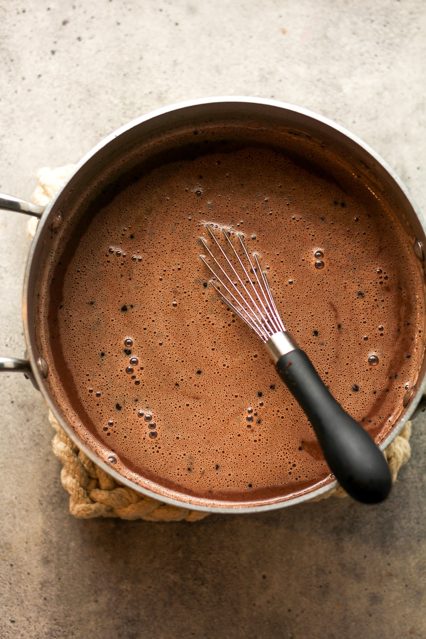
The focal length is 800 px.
> How far is the black whisk handle at (337, 432) from me, looking through this camera? Give it in inches. Just the number.
19.9
> I need to know which is nearer the camera, the whisk at (298, 372) or the spot at pixel (354, 67).
whisk at (298, 372)
> how far away is the whisk at (298, 372) from the black whisk handle at (337, 432)
Give it in inches. Just the number.
1.9
> What's the camera depth reading for the spot at pixel (27, 399)? Give it in inches. Just the number.
26.7
> Work out how far the spot at pixel (21, 403) is from the camera's viewpoint. Give it in inches. Just the number.
26.7
> depth of the spot at pixel (96, 274)
Give it in inches. Just the number.
24.3
